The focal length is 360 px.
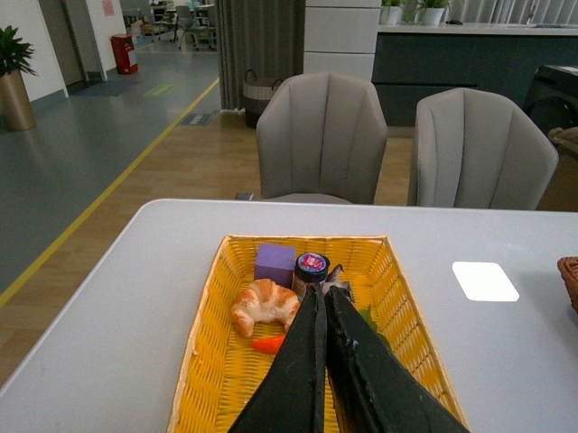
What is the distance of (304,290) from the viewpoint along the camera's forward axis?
0.502 m

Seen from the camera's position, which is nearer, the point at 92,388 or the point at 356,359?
the point at 356,359

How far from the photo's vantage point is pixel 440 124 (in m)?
1.034

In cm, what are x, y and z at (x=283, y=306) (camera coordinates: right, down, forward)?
(-0.7, 11.7, 49.5)

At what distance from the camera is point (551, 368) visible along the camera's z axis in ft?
1.526

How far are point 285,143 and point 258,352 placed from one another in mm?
838

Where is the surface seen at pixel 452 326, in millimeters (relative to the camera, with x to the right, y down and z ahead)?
(237, 153, 520)

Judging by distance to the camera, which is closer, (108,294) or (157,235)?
(108,294)

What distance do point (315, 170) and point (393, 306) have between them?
804 mm

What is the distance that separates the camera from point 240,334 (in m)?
0.491

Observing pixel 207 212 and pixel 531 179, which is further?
pixel 531 179

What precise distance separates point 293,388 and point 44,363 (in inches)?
21.22

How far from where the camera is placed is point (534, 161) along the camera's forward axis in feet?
3.375

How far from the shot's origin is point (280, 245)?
1.863ft

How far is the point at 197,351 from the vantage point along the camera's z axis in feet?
1.328

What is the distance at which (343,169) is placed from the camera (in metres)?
1.204

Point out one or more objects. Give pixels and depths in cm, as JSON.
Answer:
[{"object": "yellow basket", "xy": [206, 362], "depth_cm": 41.3}]

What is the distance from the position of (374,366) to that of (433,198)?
1057mm
